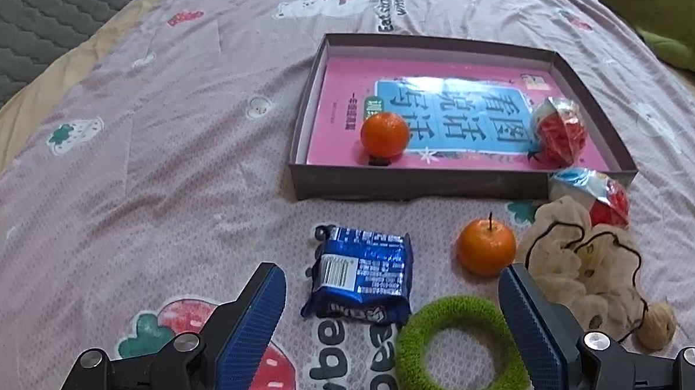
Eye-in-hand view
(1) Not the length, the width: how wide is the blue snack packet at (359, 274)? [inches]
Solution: 2.5 inches
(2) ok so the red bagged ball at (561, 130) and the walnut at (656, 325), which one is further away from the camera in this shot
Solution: the red bagged ball
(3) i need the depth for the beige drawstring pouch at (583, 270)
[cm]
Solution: 19.9 centimetres
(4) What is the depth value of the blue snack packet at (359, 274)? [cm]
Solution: 20.6 centimetres
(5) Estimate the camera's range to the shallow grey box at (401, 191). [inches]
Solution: 10.8 inches
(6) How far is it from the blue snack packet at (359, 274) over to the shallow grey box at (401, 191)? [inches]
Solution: 3.4 inches
